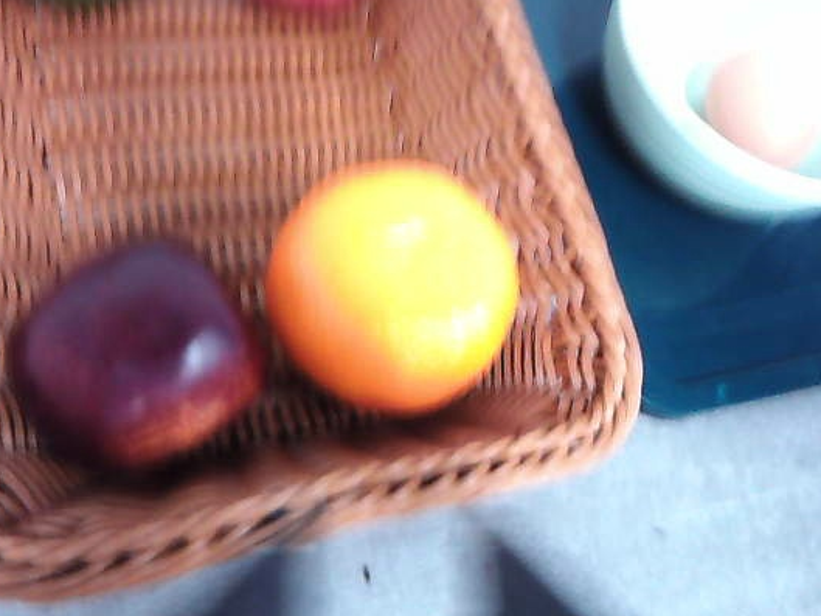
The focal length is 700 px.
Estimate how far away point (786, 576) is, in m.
0.266
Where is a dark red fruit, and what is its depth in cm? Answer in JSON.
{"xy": [137, 352], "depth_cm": 17.3}
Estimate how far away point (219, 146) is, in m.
0.259
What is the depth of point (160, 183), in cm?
25.0
